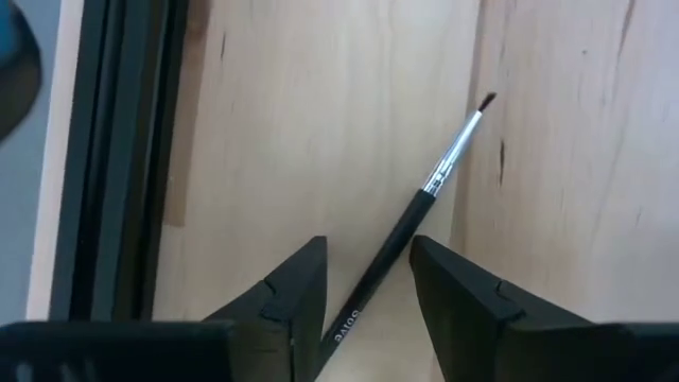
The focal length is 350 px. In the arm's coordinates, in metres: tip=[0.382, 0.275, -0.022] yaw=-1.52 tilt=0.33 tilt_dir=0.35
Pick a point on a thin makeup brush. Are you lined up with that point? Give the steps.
Thin makeup brush: at (420, 204)
Going straight down, the gripper lands at: (373, 254)
Offset right in the picture ≈ 0.014 m
Offset up in the picture ≈ 0.017 m
Picture right, in the arm's axes = (cos(yaw), sin(yaw)) = (cos(-1.52), sin(-1.52)) = (0.051, -0.999)
Picture up, in the arm's axes = (-sin(yaw), cos(yaw)) = (0.999, 0.051)
Move = offset right × picture right + offset up × picture up = 0.014 × (0.051, -0.999) + 0.017 × (0.999, 0.051) = (0.018, -0.013) m
Goal = tip + move = (0.382, 0.275) + (0.018, -0.013) = (0.400, 0.262) m
Length of the move = √(0.018² + (-0.013)²) = 0.022 m
Lined up (within 0.02 m)? 0.022 ≥ 0.02, so no
